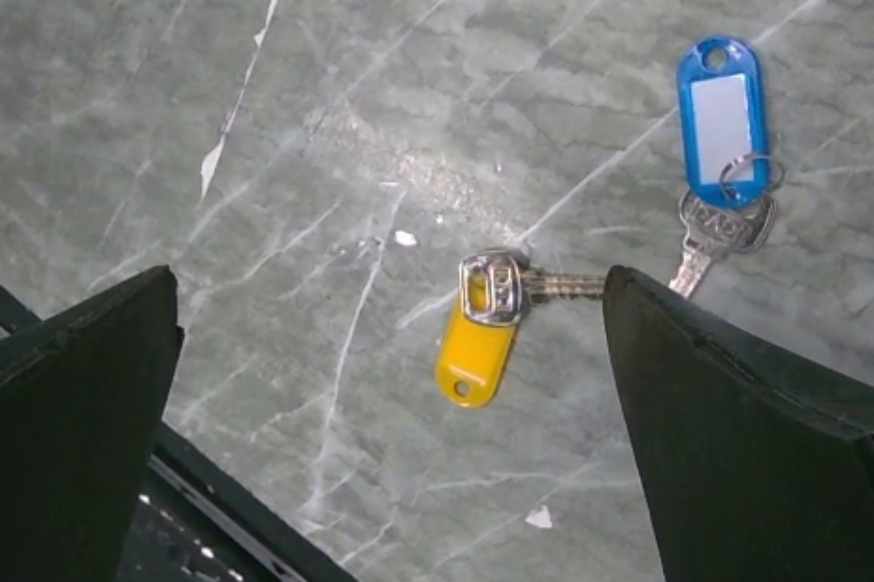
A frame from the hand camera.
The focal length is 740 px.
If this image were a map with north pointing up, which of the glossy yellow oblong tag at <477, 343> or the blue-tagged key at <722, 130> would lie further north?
the blue-tagged key
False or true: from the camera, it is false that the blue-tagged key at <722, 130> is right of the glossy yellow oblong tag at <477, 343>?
false
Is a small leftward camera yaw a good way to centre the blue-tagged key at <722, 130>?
no
